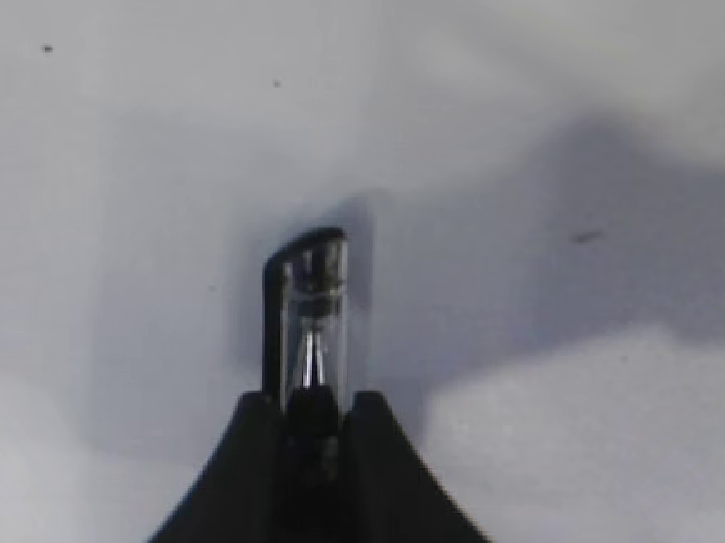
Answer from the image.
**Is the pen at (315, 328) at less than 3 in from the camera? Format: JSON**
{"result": false}

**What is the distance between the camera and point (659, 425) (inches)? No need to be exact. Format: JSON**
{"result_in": 5}

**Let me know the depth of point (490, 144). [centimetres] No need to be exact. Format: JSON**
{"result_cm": 12}

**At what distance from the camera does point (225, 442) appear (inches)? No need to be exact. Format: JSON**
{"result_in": 4}

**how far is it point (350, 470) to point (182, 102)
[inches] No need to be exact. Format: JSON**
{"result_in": 2}

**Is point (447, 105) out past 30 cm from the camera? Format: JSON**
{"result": false}

